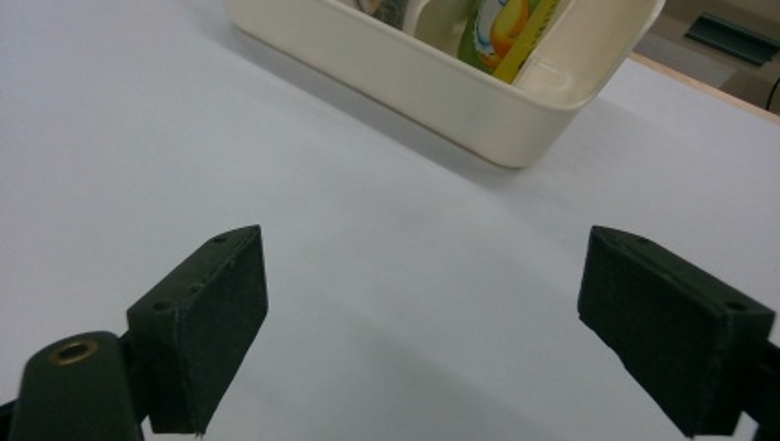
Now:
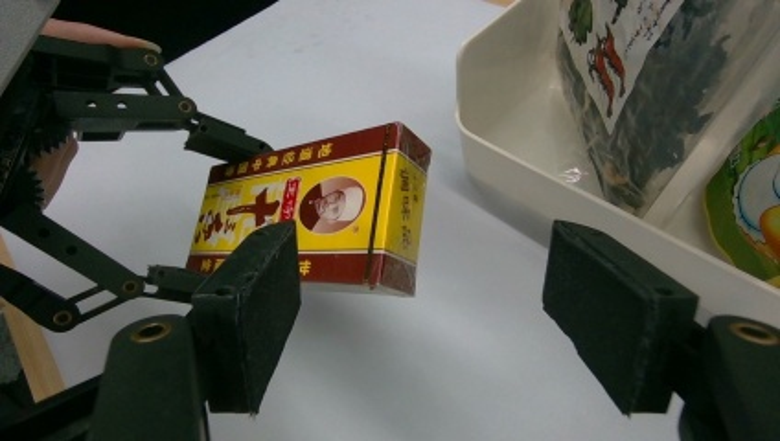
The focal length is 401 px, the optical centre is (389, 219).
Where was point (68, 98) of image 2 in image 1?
moved
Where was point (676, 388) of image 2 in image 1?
on the gripper
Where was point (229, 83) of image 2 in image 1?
out of view
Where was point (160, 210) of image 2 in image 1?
out of view
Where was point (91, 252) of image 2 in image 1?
moved
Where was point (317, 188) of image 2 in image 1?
out of view
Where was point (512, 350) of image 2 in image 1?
[265, 182]
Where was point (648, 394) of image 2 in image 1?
on the gripper
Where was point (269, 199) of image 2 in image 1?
out of view
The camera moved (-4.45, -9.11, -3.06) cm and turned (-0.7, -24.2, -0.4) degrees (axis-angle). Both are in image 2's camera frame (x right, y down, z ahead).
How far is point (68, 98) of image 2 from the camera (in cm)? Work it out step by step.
Match in image 1: it moved, so can't triangulate
Estimated depth ≈ 15.0 cm
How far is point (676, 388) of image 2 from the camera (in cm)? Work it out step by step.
Match in image 1: it moves with the camera, so can't triangulate
Estimated depth ≈ 6.8 cm
